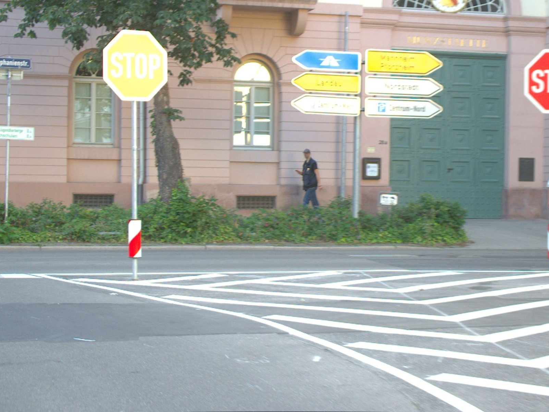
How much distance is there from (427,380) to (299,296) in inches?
207

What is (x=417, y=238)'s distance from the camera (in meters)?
24.7

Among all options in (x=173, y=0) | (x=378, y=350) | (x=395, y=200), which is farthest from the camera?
(x=395, y=200)

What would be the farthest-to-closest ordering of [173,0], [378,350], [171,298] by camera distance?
[173,0] → [171,298] → [378,350]

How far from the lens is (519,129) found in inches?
1266

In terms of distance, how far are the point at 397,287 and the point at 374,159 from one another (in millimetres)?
16266

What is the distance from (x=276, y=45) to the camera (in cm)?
2982

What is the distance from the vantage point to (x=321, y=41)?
1186 inches

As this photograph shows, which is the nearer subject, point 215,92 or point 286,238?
point 286,238

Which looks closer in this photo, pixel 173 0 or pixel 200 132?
pixel 173 0

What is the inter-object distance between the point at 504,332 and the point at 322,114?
19566 mm

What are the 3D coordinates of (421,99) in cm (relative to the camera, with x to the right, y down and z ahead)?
(396, -286, 3157)

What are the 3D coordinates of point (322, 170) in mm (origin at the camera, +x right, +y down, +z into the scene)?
(1191, -867, 29225)

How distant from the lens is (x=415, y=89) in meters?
25.4

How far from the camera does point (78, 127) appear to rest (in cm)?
2924

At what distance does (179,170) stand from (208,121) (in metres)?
5.51

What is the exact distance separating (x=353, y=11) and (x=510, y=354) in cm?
2148

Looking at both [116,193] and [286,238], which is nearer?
[286,238]

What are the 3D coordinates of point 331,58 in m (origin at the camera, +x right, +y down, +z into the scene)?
(1.22, -3.10, 24.92)

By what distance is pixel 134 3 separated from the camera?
2340 cm

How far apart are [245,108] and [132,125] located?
2921 millimetres

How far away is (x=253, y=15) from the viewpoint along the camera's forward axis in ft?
97.3

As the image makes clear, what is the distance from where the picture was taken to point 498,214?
32.1 m
